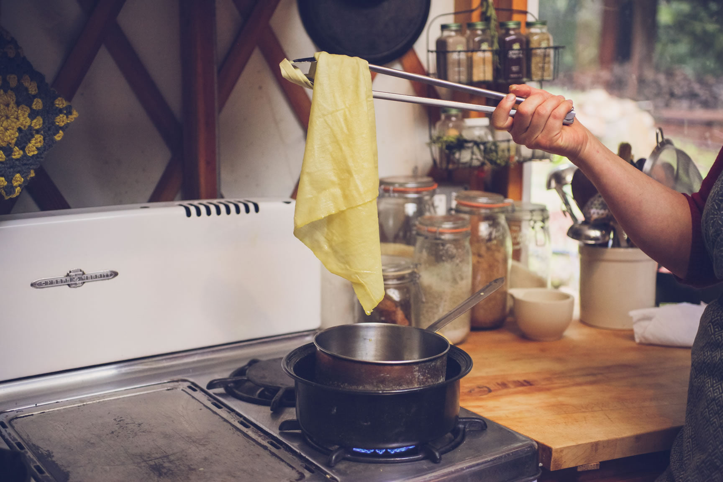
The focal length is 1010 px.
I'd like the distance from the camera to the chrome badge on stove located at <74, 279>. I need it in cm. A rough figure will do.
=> About 127 centimeters
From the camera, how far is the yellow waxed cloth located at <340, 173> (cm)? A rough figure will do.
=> About 108 centimeters
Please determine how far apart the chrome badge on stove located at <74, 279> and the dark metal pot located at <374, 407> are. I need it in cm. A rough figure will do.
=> About 44 centimeters
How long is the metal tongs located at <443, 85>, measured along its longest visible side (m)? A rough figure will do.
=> About 0.31 meters
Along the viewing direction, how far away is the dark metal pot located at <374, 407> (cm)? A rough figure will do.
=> About 109 centimeters
